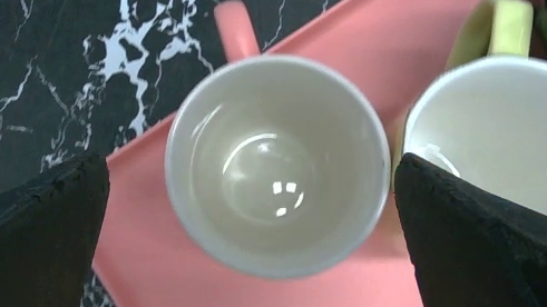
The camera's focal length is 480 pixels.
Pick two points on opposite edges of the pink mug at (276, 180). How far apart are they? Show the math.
Real size ≈ 8.0 cm
Endpoints: (276, 56), (276, 278)
Size in pixels = 278 - 56 = 222 px
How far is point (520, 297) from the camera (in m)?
0.080
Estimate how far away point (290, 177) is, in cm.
25.5
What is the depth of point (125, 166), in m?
0.273
